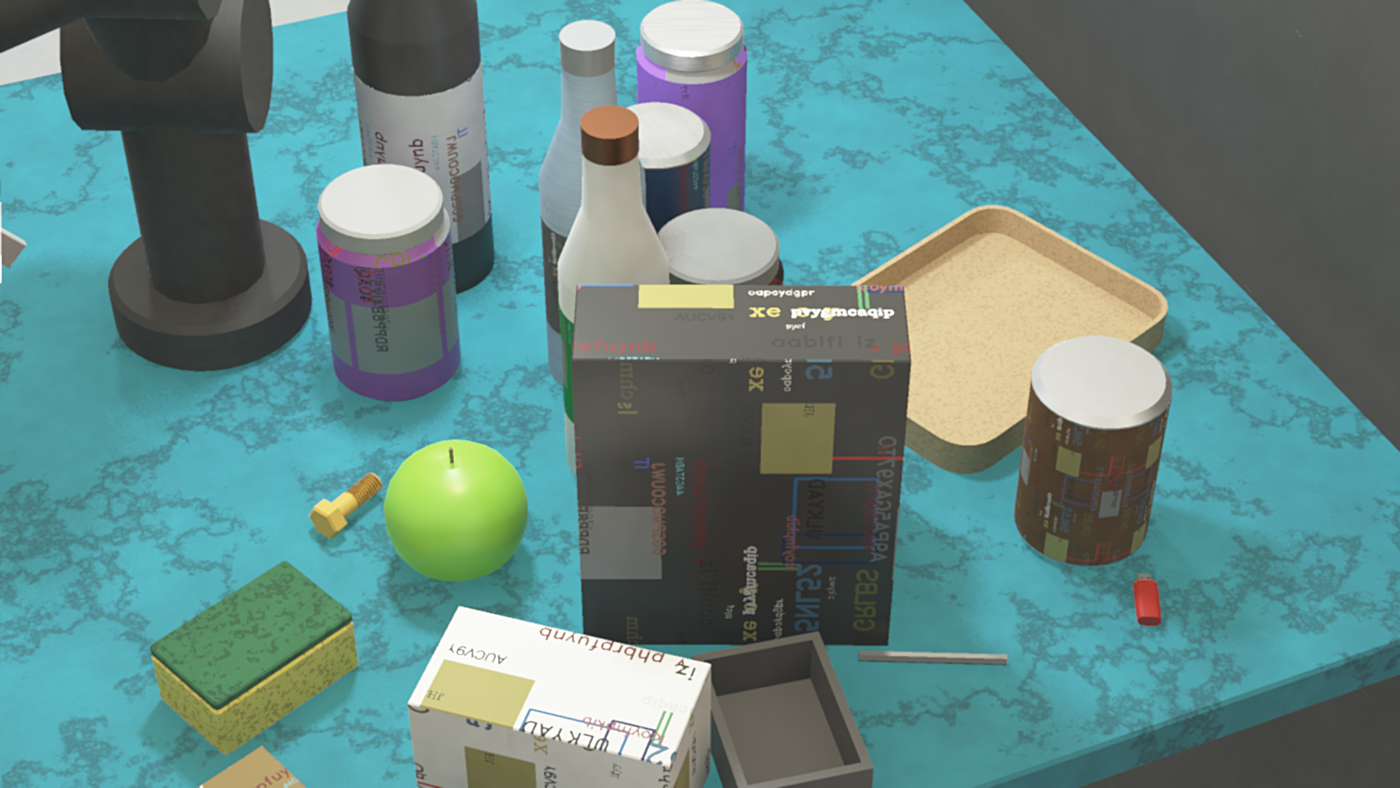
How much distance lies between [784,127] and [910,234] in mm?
144

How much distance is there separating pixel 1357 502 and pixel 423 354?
540 millimetres

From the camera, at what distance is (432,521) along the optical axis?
1.221 meters

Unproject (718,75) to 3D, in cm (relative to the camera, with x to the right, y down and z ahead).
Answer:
(1.1, -19.4, 141.9)

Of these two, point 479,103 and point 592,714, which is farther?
point 479,103

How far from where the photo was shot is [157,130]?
131.2 cm

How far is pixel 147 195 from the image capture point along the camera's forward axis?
4.424 feet

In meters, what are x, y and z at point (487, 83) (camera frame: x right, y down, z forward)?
(-0.149, -0.218, 1.635)

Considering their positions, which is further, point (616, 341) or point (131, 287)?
point (131, 287)

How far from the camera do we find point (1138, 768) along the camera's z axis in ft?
6.213

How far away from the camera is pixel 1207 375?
1.400 metres

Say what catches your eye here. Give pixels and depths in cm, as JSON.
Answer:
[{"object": "tray", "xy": [999, 326], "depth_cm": 142.9}, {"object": "jar", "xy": [388, 282], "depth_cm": 131.4}]

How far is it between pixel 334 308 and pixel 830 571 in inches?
13.52

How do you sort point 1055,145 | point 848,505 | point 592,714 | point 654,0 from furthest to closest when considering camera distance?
point 654,0, point 1055,145, point 848,505, point 592,714

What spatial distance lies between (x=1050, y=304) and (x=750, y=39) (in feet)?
1.168

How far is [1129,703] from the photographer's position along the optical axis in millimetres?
1204

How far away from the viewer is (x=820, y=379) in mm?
1110

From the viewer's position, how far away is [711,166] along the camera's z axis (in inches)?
57.41
